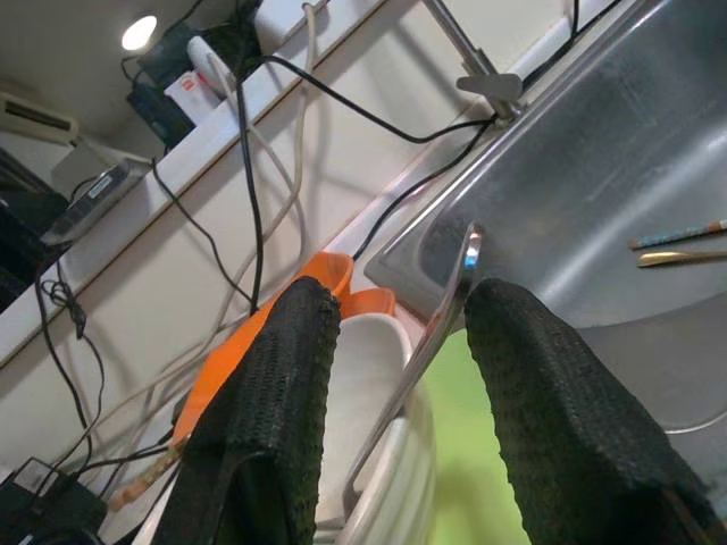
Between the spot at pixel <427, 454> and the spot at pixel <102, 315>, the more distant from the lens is the spot at pixel <102, 315>.
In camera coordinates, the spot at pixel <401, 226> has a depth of 55.6 cm.
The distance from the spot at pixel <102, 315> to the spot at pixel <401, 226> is 37.8 cm.
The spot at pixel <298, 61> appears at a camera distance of 51.1 cm.
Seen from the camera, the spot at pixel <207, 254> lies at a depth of 56.0 cm.
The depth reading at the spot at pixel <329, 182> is 58.7 cm.
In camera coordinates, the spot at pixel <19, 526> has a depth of 46.7 cm.
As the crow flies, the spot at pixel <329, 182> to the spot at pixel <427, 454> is 47.0 cm.
